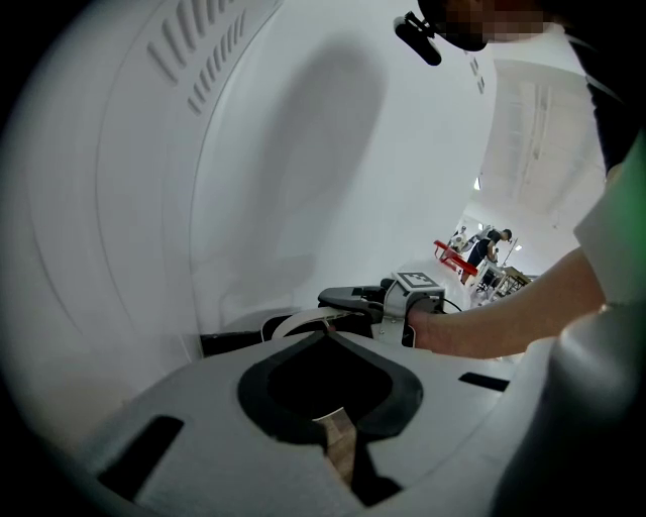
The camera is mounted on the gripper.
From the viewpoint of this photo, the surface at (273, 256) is 12.2 inches away.
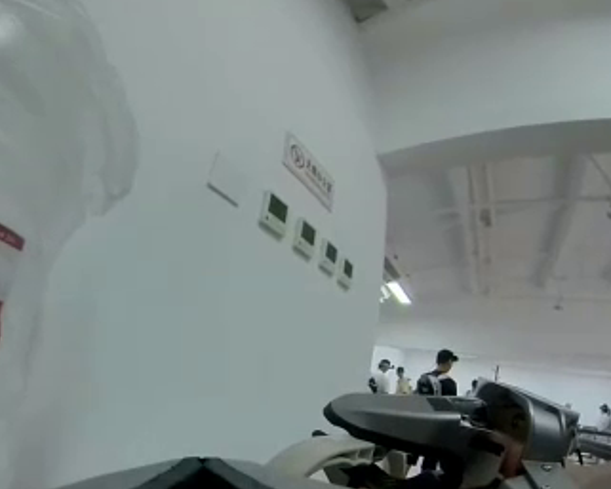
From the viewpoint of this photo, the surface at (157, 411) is 14.1 inches away.
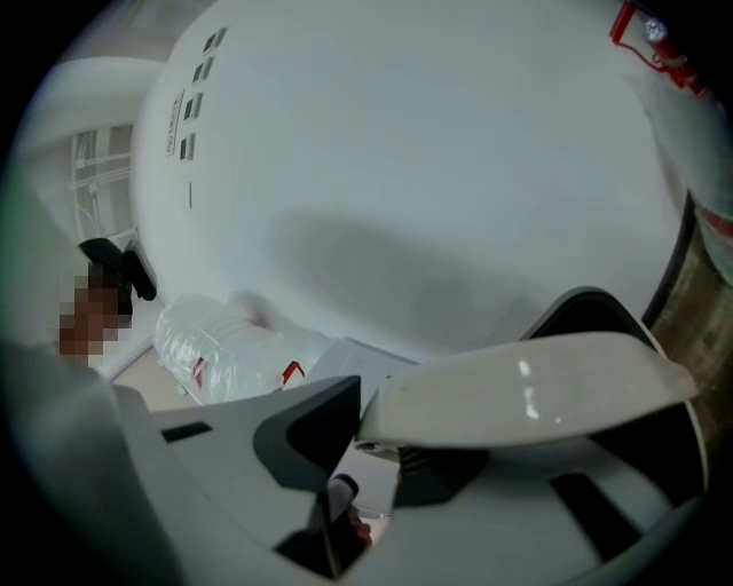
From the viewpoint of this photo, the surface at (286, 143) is 9.2 inches away.
